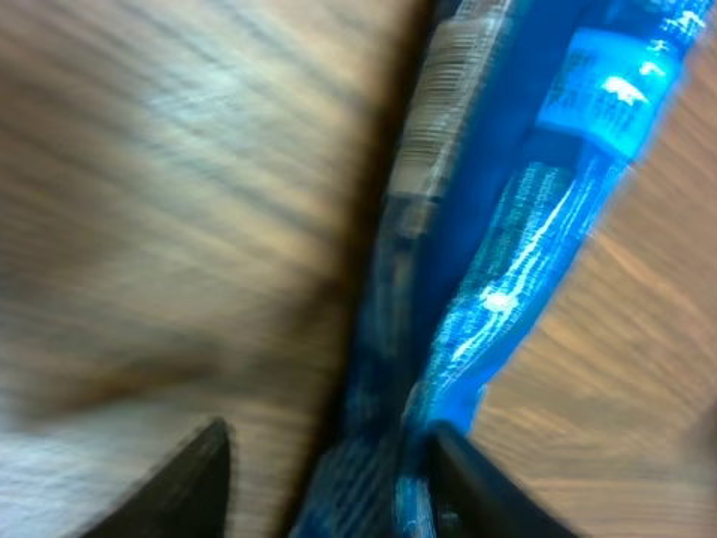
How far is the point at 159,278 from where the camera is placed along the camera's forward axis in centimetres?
10.1

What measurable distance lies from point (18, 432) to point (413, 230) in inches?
3.51

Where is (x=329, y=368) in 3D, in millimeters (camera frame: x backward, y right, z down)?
(-129, -8, 26)

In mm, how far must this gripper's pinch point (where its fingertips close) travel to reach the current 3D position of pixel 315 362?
34

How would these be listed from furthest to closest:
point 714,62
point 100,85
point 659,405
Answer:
point 659,405 > point 714,62 > point 100,85

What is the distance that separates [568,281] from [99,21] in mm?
159

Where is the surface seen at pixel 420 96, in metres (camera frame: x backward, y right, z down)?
(-0.101, 0.013, -0.036)

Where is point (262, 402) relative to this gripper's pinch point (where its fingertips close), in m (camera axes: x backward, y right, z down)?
(-0.026, -0.018, -0.001)

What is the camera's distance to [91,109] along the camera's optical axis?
0.286 ft

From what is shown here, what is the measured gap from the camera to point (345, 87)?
0.113 metres

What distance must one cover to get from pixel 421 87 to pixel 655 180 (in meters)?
0.131

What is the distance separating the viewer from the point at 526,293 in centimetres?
8.9

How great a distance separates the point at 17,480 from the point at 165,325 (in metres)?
0.043

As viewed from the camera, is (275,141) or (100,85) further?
(275,141)

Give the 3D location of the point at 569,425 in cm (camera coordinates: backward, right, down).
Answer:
(-19.8, 8.4, 6.2)

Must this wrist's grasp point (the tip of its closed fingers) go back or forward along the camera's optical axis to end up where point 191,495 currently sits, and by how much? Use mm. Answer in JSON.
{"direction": "back", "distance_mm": 27}

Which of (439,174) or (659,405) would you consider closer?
(439,174)

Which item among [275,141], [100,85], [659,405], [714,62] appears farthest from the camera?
[659,405]

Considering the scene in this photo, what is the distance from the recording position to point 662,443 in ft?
0.801

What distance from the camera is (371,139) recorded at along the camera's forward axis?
0.120m

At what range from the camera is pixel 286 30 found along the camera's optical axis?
10.3cm

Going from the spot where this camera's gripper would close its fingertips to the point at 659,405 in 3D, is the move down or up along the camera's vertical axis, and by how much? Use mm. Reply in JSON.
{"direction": "down", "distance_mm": 29}

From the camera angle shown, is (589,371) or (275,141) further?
(589,371)

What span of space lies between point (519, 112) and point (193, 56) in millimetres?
63

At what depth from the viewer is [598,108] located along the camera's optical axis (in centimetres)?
8.5

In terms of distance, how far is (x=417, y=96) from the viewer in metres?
0.102

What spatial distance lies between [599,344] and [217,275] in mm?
156
